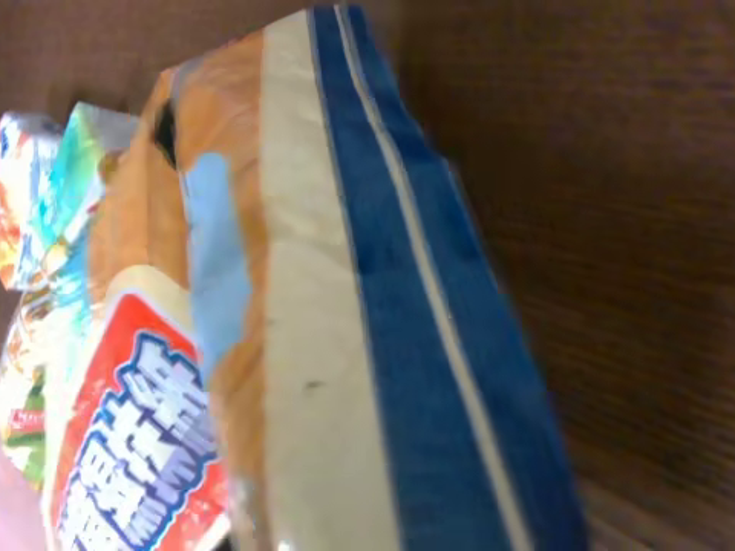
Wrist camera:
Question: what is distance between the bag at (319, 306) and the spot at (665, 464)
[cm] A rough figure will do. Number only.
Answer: 7

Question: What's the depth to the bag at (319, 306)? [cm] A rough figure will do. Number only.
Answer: 6

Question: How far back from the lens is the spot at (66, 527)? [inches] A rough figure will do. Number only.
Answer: 4

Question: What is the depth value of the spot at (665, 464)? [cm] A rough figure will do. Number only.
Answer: 9

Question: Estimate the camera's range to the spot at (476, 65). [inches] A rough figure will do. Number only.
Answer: 4

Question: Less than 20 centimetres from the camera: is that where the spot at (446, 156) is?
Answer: yep

